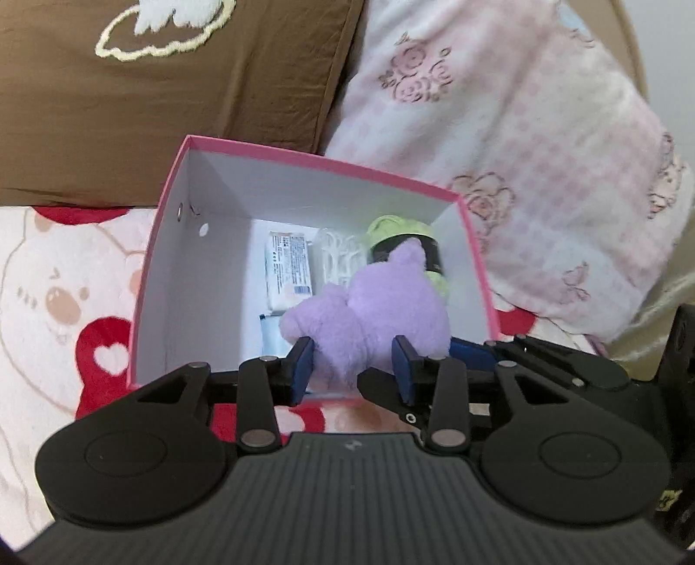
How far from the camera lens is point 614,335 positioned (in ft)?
1.514

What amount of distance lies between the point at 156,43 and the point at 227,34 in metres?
0.072

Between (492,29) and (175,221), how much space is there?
349mm

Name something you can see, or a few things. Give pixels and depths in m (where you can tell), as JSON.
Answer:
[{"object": "white packet", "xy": [289, 274], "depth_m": 0.311}, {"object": "pink blanket", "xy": [521, 174], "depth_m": 0.337}, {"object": "printed bedsheet", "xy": [48, 278]}, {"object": "purple plush", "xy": [374, 313], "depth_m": 0.163}, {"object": "pink box", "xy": [304, 157], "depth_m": 0.273}, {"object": "brown pillow", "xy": [165, 100], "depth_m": 0.234}]

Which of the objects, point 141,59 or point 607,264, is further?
point 607,264

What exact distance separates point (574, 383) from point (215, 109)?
0.335 m

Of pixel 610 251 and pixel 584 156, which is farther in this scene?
pixel 610 251

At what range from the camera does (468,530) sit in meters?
0.035

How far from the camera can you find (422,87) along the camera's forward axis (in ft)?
0.900

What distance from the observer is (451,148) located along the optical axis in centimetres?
31.9

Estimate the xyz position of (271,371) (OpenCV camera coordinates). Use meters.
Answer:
(-0.026, 0.034, 0.101)

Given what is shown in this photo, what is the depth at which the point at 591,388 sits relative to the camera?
0.125 metres

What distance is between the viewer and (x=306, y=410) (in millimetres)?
277

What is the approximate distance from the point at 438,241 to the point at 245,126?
241 mm

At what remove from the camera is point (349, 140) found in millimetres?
330

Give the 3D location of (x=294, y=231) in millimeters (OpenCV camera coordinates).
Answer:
(-63, -39, 355)

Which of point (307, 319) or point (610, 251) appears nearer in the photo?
point (307, 319)

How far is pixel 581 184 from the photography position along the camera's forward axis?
327 mm
